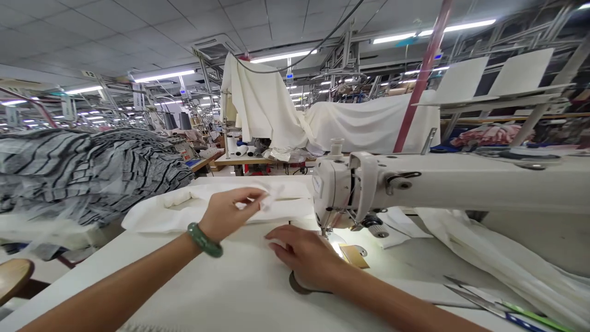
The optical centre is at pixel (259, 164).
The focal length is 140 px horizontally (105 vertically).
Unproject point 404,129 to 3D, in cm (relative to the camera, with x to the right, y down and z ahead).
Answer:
(57.1, -18.3, 56.8)

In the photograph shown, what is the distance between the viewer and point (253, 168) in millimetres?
1168

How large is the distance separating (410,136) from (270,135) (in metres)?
0.676

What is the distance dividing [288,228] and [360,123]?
2.605ft

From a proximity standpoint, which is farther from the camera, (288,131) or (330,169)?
(288,131)

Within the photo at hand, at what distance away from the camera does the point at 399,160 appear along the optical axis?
22.1 cm

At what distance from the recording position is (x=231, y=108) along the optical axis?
85.7 centimetres

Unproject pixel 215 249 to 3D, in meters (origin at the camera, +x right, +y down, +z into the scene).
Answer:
(-0.058, 0.146, 0.185)

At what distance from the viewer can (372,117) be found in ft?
2.337

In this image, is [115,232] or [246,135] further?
[246,135]

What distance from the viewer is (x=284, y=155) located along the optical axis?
2.672 ft

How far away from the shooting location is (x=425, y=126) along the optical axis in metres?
0.649

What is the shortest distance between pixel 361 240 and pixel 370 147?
2.340ft

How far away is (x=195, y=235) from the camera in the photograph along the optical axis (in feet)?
0.610

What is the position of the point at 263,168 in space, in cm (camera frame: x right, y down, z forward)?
(2.5, 4.2, 104.5)

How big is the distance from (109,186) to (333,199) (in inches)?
24.45

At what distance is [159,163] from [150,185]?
109mm

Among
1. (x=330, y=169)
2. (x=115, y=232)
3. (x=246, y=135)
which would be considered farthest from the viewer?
(x=246, y=135)

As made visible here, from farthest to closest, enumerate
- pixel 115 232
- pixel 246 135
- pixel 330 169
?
pixel 246 135, pixel 115 232, pixel 330 169

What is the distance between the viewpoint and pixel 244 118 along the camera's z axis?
78.8cm

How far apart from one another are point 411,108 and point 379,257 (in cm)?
65.7

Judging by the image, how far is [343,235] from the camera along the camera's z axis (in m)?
0.285
